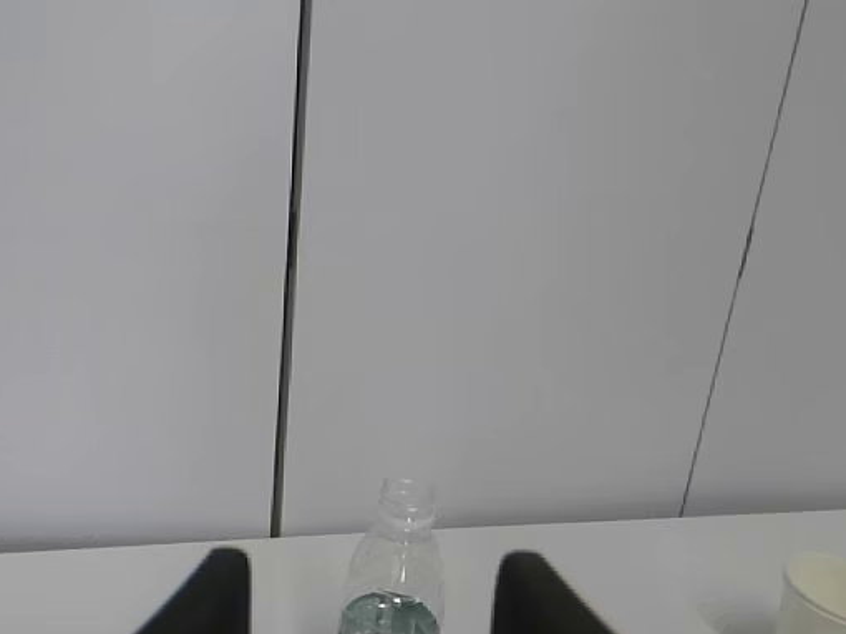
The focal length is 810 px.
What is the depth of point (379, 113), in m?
0.58
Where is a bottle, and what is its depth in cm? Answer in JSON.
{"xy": [392, 598], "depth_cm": 43.8}
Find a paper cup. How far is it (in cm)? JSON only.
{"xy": [838, 606], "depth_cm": 55.3}
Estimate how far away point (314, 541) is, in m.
0.69
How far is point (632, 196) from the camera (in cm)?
65.6
